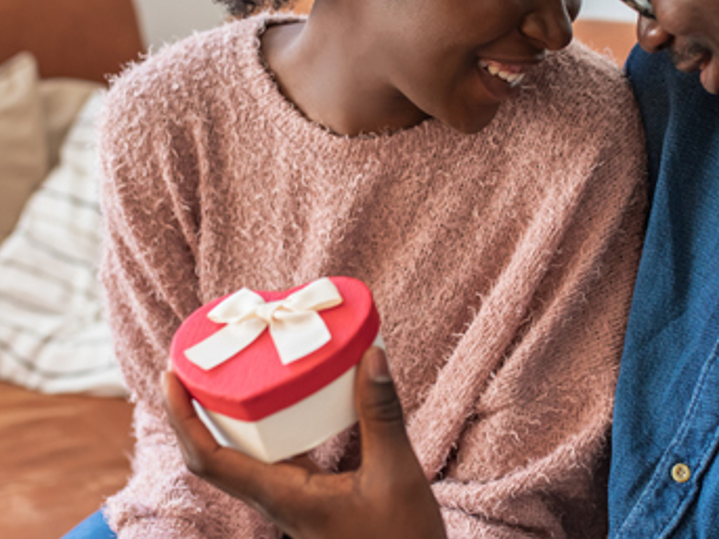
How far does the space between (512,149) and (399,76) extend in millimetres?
141

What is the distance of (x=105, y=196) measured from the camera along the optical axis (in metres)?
1.22

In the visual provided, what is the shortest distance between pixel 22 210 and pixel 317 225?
4.04ft

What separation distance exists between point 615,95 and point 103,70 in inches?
65.3

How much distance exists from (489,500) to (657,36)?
1.43ft

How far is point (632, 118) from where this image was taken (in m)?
1.14

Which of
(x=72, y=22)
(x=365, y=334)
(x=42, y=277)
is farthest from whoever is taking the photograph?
(x=72, y=22)

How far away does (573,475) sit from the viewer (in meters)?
1.11

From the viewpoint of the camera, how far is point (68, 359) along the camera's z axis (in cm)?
209

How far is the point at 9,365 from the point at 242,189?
106 centimetres

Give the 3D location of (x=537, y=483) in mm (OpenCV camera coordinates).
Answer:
(161, 193, 1101)

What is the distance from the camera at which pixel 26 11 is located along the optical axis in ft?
8.21

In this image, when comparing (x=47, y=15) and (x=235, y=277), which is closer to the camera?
(x=235, y=277)

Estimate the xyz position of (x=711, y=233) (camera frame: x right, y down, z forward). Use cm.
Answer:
(31, -3, 105)

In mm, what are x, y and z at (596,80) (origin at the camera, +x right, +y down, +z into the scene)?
(224, -178, 1141)

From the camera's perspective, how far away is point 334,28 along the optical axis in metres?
1.15

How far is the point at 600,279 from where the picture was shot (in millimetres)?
1129

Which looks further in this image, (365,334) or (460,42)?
(460,42)

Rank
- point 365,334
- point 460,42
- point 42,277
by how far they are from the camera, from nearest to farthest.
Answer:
point 365,334 → point 460,42 → point 42,277

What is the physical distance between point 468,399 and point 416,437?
0.07m

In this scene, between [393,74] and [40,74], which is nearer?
[393,74]

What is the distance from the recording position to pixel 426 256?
116 cm

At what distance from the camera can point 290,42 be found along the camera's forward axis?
1.22 m
